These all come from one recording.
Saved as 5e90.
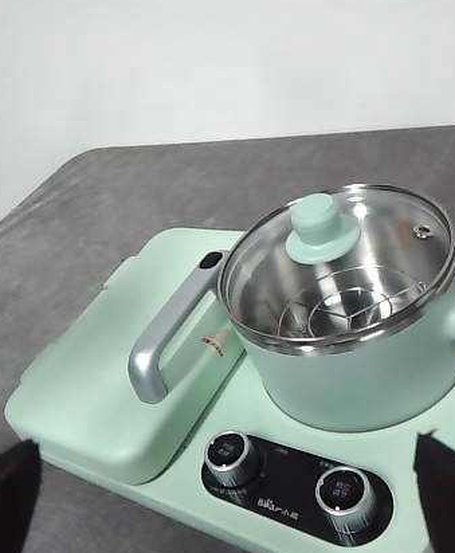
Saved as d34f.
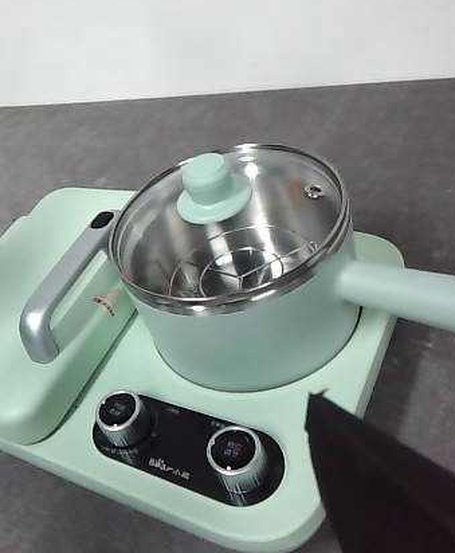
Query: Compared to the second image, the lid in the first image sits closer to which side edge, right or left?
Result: right
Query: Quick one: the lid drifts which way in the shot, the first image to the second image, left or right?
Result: left
